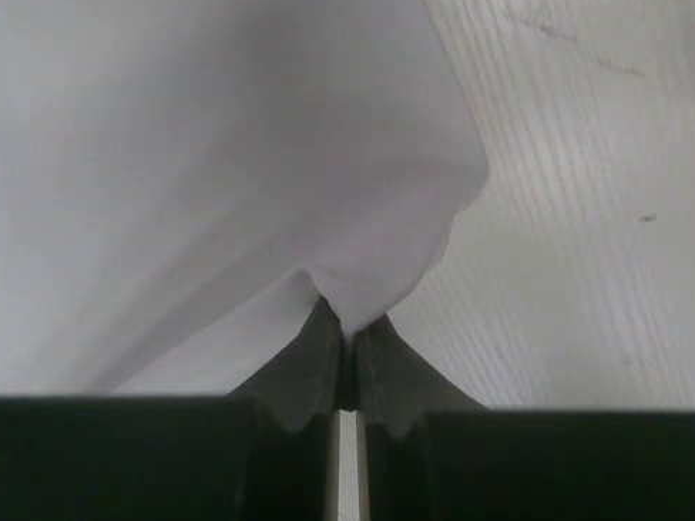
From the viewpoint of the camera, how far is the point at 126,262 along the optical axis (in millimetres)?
202

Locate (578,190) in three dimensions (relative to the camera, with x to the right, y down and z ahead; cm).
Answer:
(7.6, -2.3, 18.2)

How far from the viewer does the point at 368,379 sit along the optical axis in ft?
0.287

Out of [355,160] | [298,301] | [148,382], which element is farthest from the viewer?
[148,382]

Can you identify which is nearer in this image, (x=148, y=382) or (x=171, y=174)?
(x=171, y=174)

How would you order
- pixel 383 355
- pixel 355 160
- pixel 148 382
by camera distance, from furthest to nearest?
pixel 148 382
pixel 355 160
pixel 383 355

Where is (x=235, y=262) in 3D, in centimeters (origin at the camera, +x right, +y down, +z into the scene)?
(-4.0, 0.1, 20.0)

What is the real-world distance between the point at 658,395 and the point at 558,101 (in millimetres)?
128

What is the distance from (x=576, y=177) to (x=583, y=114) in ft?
0.068

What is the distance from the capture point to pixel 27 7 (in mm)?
162

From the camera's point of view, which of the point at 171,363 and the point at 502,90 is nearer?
the point at 502,90

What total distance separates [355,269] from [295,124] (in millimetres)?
55

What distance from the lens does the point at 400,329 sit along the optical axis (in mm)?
210

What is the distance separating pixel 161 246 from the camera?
0.651 ft

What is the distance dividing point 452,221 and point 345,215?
1.43 inches

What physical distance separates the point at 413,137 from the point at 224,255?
0.078 meters

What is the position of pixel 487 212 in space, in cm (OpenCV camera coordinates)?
(4.7, -1.6, 18.7)

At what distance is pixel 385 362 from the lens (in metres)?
0.094

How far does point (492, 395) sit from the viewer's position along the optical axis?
22.3 centimetres

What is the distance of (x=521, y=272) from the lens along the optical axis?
19.7cm

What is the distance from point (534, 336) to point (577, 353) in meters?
0.019

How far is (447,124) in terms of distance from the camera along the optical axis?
0.570 ft

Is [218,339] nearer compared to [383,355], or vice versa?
[383,355]
